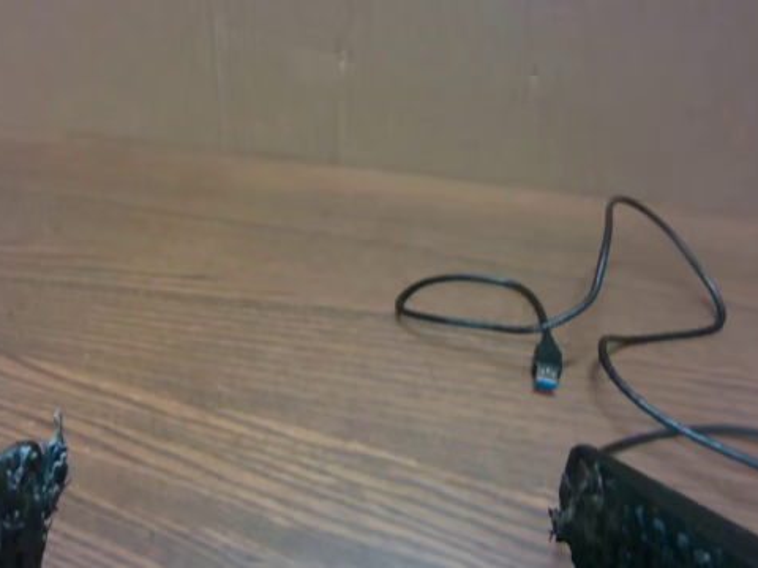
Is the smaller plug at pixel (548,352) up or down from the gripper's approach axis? down
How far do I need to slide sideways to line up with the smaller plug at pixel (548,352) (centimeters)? right by 14.6 centimeters
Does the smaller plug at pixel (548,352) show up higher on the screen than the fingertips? yes
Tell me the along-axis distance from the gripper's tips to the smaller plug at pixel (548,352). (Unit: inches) 8.0 inches
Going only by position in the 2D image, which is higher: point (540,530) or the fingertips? the fingertips
